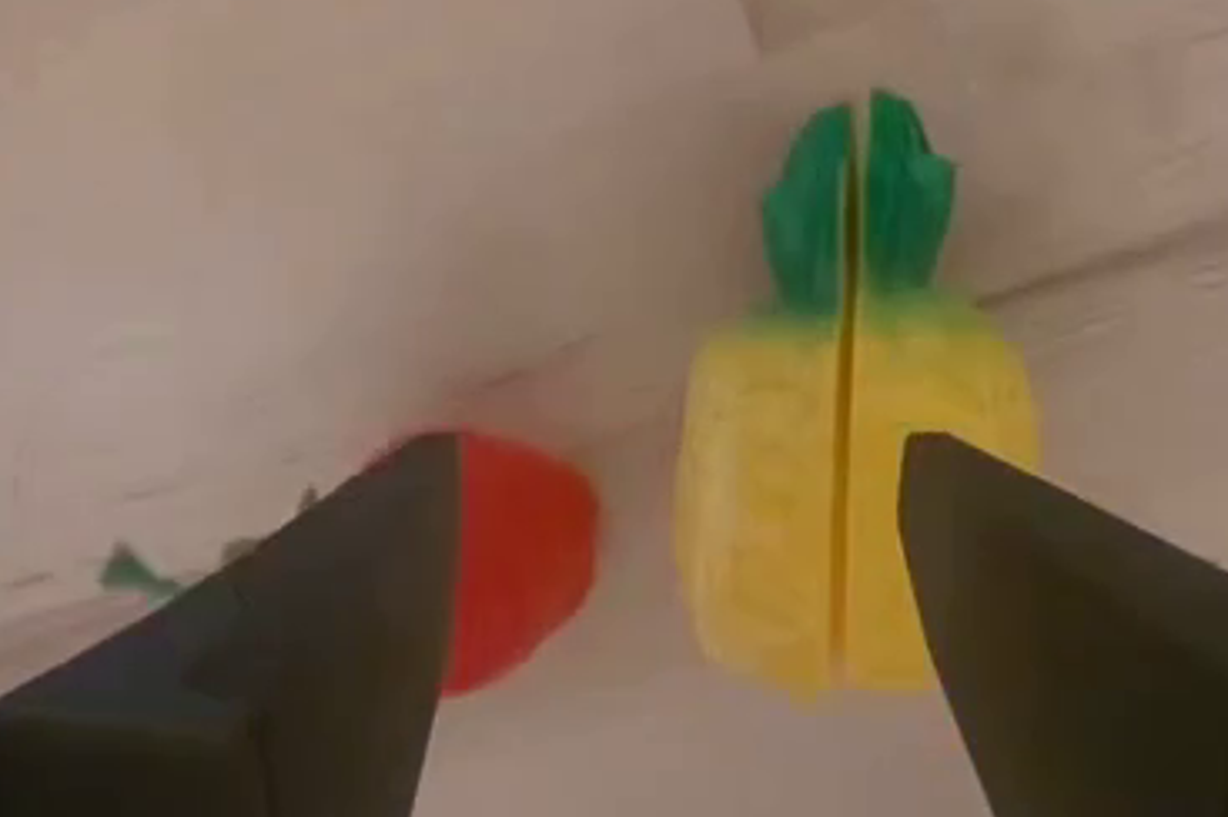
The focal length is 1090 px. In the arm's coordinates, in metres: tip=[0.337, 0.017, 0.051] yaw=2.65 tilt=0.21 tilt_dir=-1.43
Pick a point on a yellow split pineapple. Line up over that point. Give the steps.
Yellow split pineapple: at (864, 363)
Where the gripper would land: (704, 365)
Error right in the image: about 0.021 m
Error up in the image: about 0.003 m
Image right, in the arm's axes = (cos(yaw), sin(yaw)) = (cos(2.65), sin(2.65)) = (-0.882, 0.472)
Image up, in the arm's axes = (-sin(yaw), cos(yaw)) = (-0.472, -0.882)
Move = error right * image right + error up * image up = 0.021 * (-0.882, 0.472) + 0.003 * (-0.472, -0.882) = (-0.020, 0.007) m
Goal = tip + move = (0.337, 0.017) + (-0.020, 0.007) = (0.317, 0.024) m
Length of the move = sqrt((-0.020)^2 + 0.007^2) = 0.021 m
Already lined up (within 0.02 m)? 0.021 >= 0.02, so no
